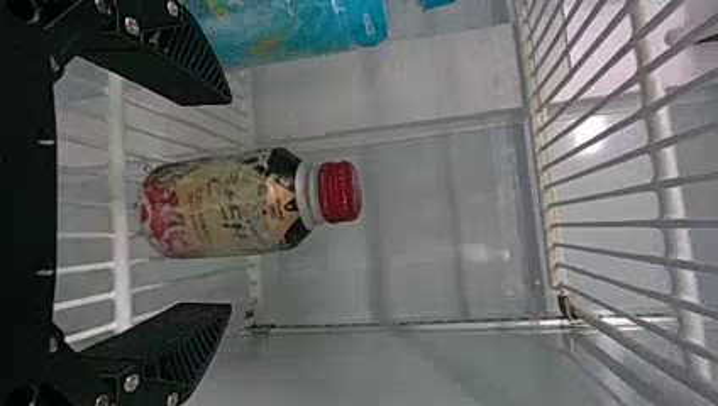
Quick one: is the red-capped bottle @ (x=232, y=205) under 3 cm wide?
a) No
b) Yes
a) No
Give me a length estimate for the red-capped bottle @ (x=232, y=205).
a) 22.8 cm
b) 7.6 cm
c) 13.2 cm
c) 13.2 cm
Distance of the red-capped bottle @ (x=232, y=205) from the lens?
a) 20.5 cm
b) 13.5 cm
a) 20.5 cm
